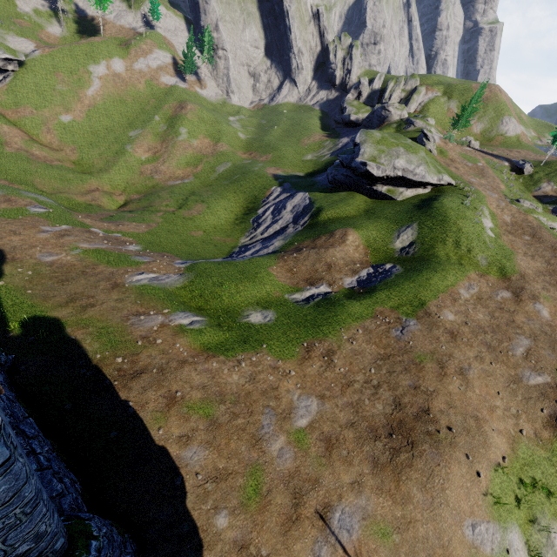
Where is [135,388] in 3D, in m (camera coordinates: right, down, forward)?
(-7.31, 5.62, 14.22)

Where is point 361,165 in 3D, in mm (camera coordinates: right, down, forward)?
(10184, -13810, 34125)

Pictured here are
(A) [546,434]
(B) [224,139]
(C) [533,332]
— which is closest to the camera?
(A) [546,434]

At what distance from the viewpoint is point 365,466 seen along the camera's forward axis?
13.8 metres

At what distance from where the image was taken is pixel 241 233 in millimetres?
40719

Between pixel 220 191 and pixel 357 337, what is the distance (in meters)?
37.3

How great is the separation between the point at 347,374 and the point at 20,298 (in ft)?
73.0

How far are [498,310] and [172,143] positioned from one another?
58.1 metres

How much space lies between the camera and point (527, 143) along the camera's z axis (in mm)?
58188

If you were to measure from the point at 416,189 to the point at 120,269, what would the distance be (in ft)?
116

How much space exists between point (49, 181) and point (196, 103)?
36.5m

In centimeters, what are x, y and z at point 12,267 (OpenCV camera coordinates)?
(-2018, -83, 2114)

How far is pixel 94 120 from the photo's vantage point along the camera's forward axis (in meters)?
53.6

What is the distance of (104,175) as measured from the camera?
4769cm

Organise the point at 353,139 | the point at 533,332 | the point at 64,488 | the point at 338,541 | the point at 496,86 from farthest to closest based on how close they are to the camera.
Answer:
the point at 496,86, the point at 353,139, the point at 533,332, the point at 338,541, the point at 64,488

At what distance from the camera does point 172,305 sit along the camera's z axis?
20719mm

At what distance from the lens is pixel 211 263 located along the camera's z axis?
2734 centimetres

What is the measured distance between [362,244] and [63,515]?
94.7 ft

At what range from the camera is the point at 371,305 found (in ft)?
72.6

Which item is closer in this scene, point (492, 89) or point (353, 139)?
point (353, 139)

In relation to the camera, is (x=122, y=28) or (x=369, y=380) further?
(x=122, y=28)

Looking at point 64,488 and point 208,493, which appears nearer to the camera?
point 64,488

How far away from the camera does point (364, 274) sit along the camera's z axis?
86.9ft
